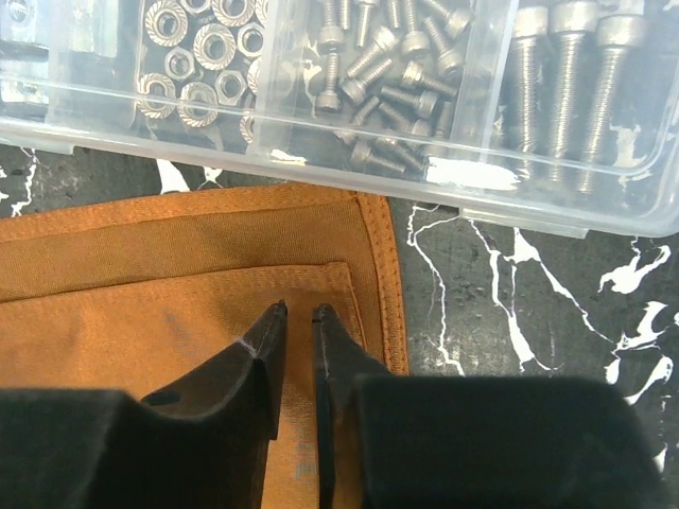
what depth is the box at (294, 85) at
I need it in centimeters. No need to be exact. 14 centimeters
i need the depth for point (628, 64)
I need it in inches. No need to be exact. 5 inches
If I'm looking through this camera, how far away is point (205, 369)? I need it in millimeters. 88 millimeters
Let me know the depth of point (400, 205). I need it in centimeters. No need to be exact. 15 centimeters
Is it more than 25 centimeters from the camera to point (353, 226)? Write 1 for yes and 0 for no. 0
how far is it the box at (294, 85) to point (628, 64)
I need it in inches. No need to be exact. 4 inches
